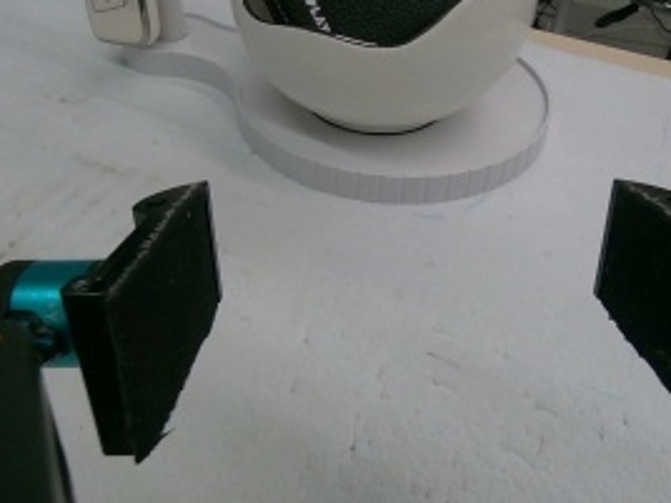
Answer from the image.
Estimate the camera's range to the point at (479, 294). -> 0.204 meters.
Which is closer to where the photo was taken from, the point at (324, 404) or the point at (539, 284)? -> The point at (324, 404).
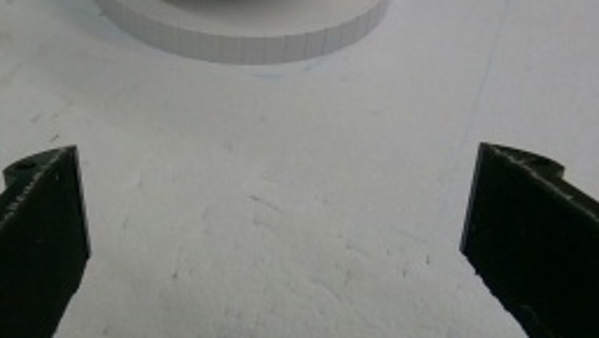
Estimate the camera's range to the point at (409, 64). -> 0.255 meters.
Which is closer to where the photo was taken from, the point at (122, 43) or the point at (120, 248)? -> The point at (120, 248).
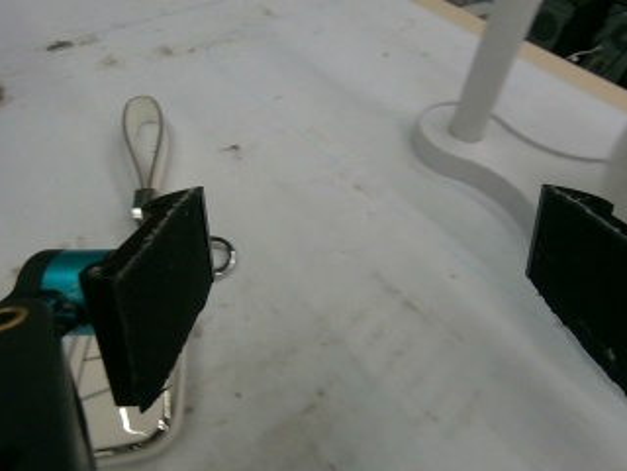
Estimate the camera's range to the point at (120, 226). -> 0.207 meters.
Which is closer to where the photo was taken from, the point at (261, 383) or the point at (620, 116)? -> The point at (261, 383).
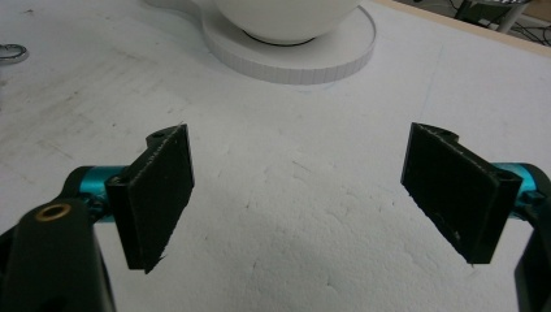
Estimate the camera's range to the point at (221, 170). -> 0.174 meters.
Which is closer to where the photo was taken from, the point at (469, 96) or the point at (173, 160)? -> The point at (173, 160).
